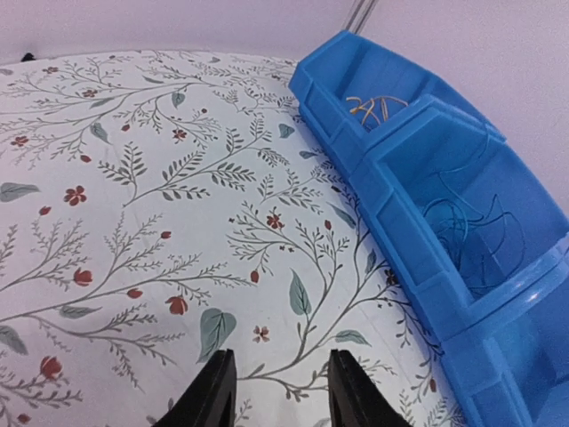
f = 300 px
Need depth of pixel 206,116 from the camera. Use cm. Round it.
Roughly 28 cm.
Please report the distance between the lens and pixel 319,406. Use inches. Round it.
Roughly 6 in.
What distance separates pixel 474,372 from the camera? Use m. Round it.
Roughly 0.15 m.
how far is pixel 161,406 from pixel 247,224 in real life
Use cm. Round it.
Roughly 13 cm.
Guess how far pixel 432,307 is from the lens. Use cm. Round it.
Roughly 18 cm.
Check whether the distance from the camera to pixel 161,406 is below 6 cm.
No.
